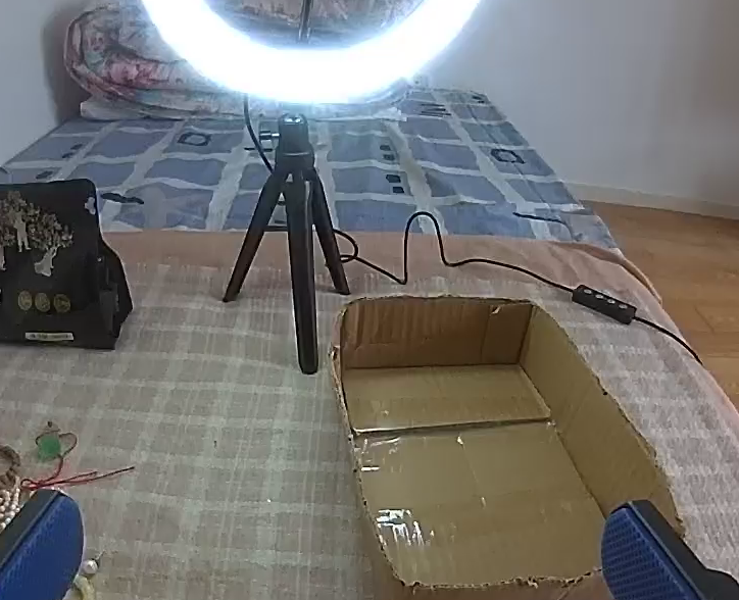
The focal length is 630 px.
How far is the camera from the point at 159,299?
584mm

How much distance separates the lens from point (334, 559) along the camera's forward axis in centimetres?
34.6

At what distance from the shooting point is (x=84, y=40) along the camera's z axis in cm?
110.9

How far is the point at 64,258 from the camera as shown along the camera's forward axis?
47.3 centimetres

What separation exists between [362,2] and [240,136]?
0.355 meters

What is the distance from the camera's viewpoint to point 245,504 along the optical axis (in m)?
0.379

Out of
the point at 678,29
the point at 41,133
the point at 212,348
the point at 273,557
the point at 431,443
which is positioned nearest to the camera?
the point at 273,557

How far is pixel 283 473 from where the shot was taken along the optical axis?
40.4 centimetres

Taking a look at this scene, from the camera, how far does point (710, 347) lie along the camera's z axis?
121.0 centimetres

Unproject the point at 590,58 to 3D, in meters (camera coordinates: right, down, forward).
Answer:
(0.663, -0.717, 1.693)

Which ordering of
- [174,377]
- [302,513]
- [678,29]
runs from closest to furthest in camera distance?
[302,513] → [174,377] → [678,29]

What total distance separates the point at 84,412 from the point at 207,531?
152mm

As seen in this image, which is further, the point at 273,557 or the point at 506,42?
the point at 506,42

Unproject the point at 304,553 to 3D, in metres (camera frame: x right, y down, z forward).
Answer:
(-0.037, 0.149, 0.347)

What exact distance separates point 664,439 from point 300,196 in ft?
1.154

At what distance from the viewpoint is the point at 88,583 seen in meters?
0.305

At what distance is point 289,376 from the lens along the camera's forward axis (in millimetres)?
498

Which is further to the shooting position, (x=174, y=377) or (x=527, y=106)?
(x=527, y=106)

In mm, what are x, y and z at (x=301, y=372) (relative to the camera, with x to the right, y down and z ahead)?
(-55, 59, 506)

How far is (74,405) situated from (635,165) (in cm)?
185.9

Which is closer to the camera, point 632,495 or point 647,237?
point 632,495

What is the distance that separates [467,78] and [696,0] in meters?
0.788

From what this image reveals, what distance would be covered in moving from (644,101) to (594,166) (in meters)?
0.270
